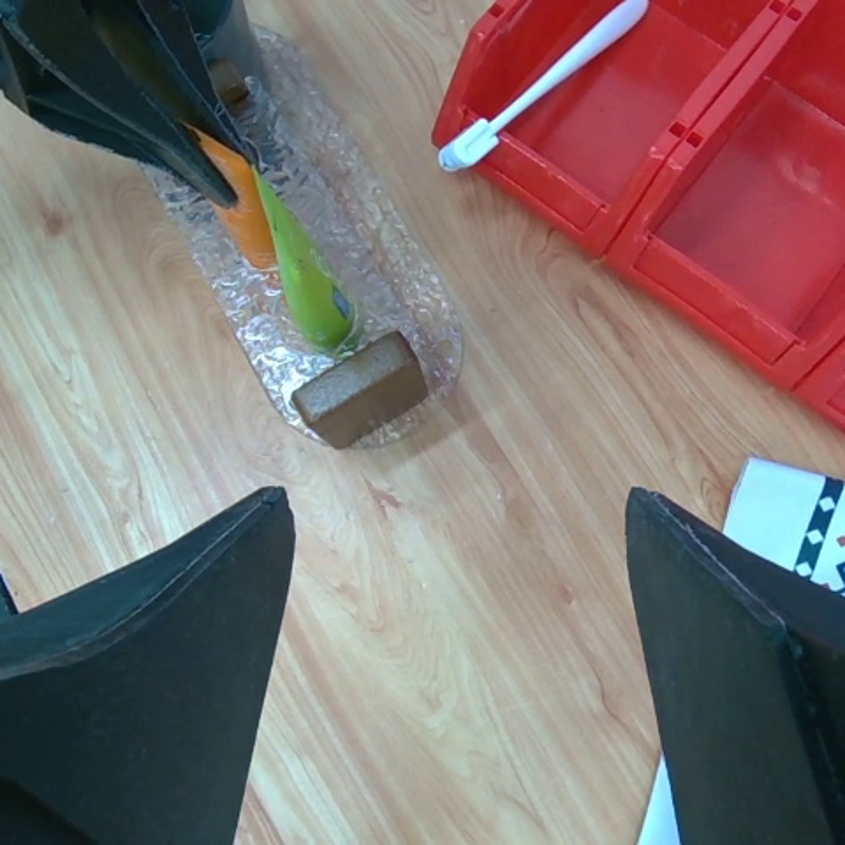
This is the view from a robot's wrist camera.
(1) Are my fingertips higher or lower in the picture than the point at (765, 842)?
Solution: higher
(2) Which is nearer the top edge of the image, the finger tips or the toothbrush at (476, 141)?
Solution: the toothbrush at (476, 141)
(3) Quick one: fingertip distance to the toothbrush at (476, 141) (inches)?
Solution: roughly 11.7in
